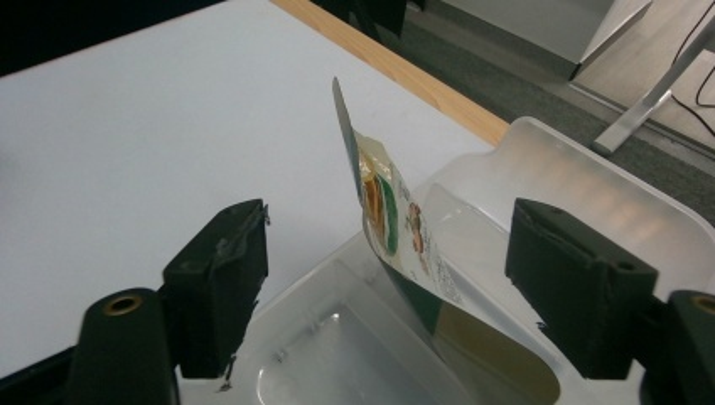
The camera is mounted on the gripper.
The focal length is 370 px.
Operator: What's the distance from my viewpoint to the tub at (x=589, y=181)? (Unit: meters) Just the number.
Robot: 0.224
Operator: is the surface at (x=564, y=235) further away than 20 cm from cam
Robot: nope
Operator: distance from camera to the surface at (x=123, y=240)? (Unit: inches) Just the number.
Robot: 10.6
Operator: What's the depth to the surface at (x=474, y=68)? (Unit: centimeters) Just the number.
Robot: 149.6
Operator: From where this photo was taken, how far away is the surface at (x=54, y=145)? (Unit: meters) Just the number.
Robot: 0.322
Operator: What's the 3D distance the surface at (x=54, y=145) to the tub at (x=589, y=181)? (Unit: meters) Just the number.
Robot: 0.425
